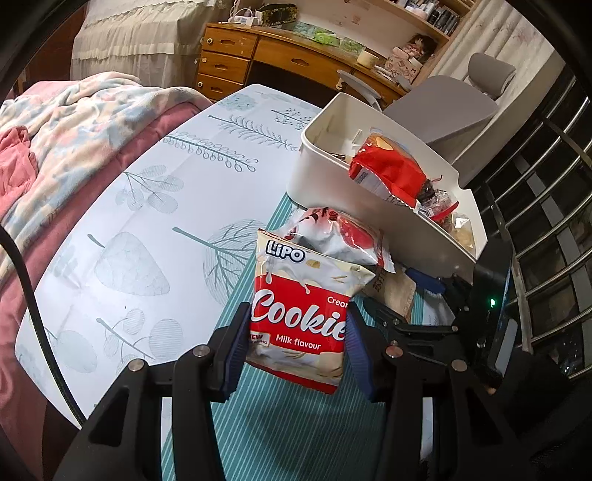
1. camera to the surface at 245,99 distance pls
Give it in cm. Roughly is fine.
The camera is 38 cm from the surface at 245,99.
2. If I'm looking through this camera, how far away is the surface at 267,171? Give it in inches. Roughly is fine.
That's 11 in.
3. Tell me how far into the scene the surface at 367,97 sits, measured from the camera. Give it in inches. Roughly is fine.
About 33 in from the camera.
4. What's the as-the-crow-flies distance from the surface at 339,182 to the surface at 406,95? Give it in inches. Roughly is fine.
About 35 in.
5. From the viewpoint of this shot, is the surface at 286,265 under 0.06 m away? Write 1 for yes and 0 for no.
0
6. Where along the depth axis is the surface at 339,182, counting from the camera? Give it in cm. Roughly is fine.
The depth is 22 cm.
